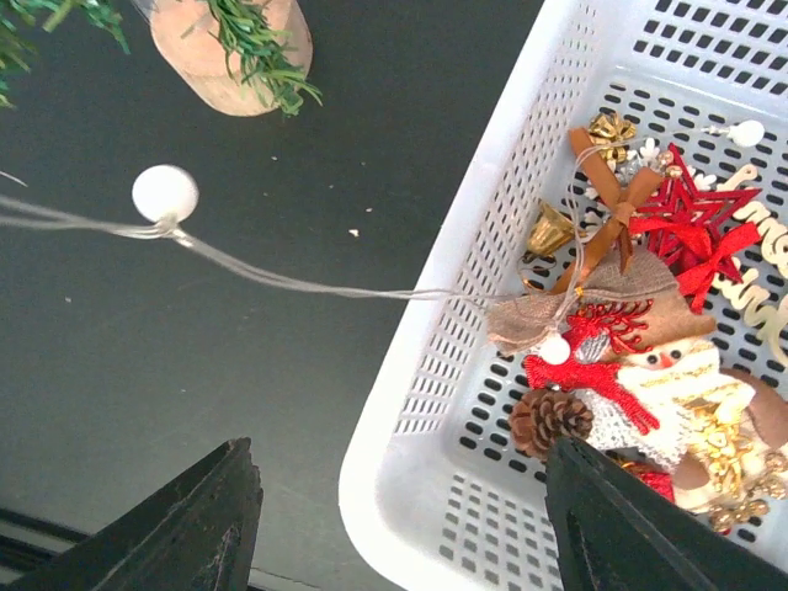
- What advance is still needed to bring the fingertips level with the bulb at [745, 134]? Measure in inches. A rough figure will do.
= 9
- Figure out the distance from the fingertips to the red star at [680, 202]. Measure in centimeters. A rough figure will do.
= 28
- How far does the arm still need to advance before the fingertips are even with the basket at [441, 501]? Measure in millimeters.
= 99
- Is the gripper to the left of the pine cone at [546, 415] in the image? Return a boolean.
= True
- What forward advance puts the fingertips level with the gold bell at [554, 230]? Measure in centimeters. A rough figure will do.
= 20
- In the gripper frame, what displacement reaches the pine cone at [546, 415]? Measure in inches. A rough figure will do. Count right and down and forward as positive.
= (3, 4, 5)
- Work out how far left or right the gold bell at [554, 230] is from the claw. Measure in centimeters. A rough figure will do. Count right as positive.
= 9
